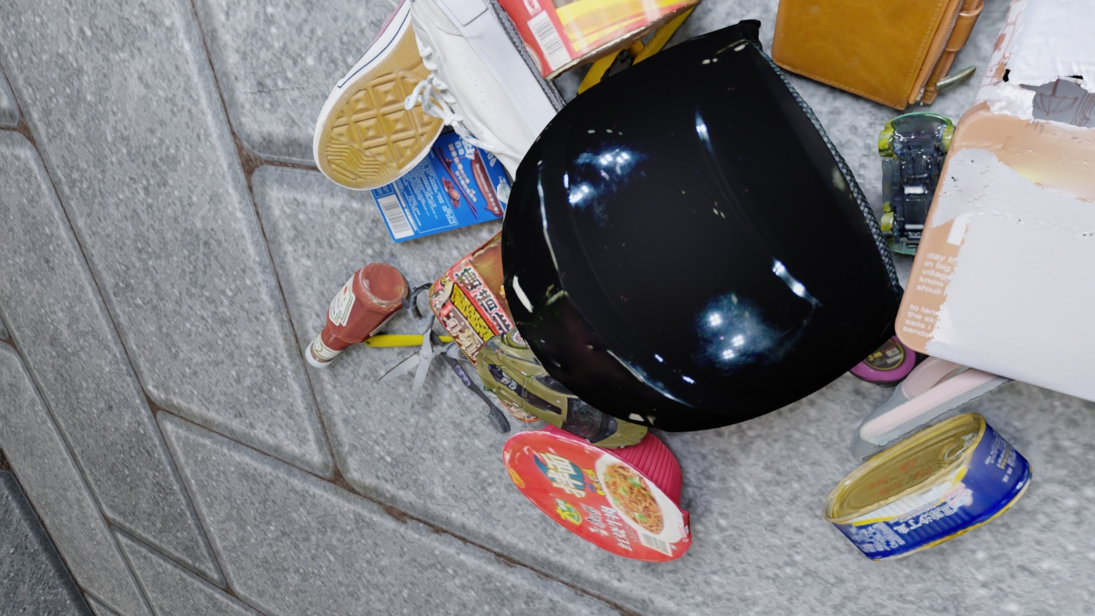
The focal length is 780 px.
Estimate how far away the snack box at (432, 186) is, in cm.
73.5
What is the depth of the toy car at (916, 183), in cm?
49.2
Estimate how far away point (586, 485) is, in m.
0.71
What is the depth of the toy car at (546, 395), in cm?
64.9
